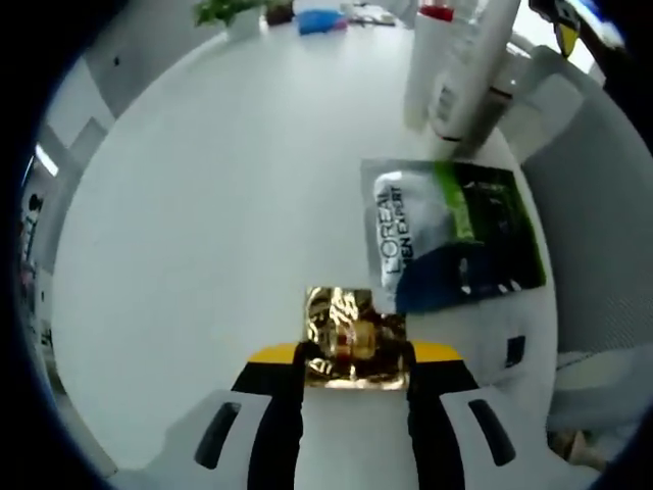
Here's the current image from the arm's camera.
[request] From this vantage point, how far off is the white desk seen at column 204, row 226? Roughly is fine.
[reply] 0.15 meters
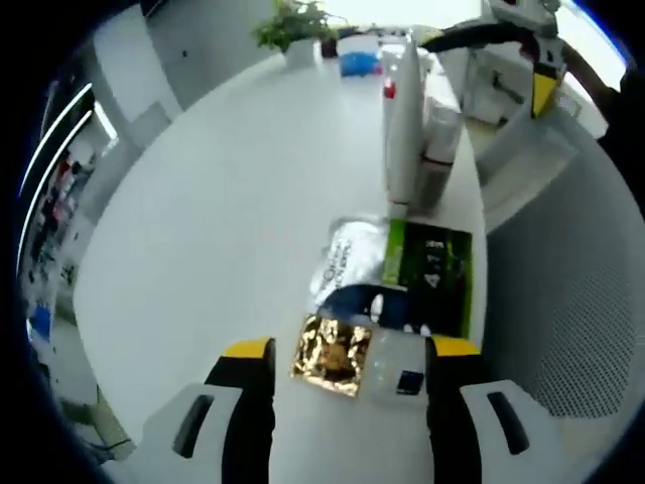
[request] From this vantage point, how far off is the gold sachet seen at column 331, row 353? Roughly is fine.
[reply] 0.17 meters
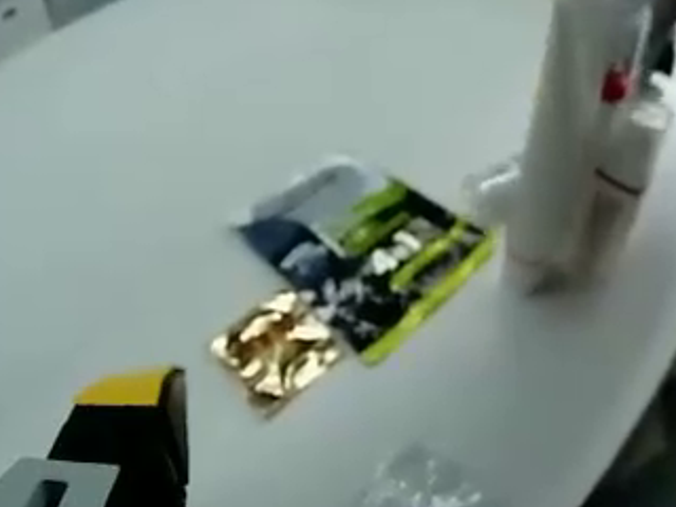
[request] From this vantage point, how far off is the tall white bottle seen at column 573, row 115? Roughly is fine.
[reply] 0.16 meters
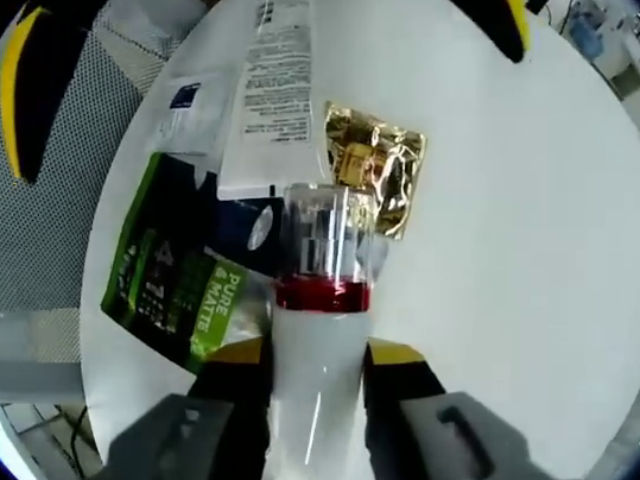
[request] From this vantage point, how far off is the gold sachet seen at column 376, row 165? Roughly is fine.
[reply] 0.13 meters
